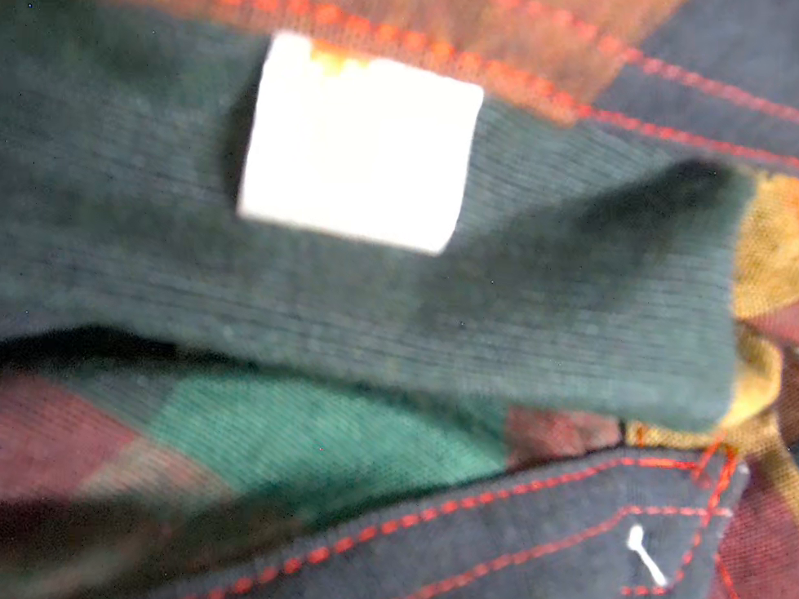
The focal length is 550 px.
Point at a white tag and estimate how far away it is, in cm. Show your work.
Position in the image: (359, 145)
Opposite edges: (253, 122), (467, 165)
Size in pixels = √((467 − 253)² + (165 − 122)²) = 218 px
Real size ≈ 2.4 cm
Distance from the camera = focal length × real size / size in pixels = 550 × 2.4 / 218 = 6.1 cm
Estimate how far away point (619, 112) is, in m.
0.064
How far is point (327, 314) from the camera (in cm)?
6.0
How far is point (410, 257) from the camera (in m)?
0.064
